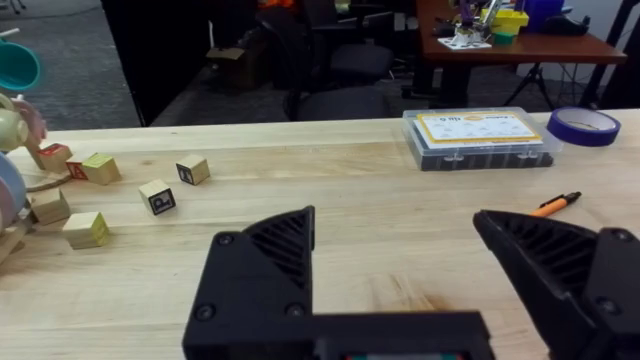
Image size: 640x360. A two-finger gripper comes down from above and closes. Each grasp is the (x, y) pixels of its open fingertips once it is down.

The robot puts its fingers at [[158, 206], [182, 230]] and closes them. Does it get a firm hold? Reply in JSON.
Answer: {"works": false, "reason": "finger_hits_object"}

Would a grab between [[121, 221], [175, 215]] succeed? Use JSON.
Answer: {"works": false, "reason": "misses"}

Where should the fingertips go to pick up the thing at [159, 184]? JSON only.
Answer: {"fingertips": [[137, 211], [177, 194]]}

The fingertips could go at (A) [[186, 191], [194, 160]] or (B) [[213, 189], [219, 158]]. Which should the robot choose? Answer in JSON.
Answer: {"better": "A", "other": "slips"}

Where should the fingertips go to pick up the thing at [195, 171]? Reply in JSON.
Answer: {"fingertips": [[175, 182], [210, 165]]}

